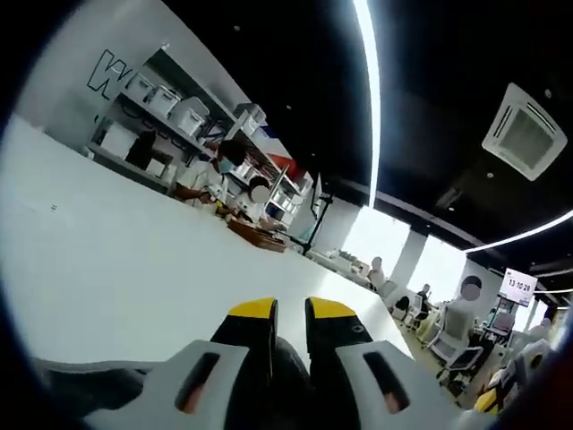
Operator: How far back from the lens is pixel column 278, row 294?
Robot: 17.1 inches
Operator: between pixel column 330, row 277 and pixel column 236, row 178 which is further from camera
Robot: pixel column 236, row 178
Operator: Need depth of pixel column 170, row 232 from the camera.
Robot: 16.6 inches
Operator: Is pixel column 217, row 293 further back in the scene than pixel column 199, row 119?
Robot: no
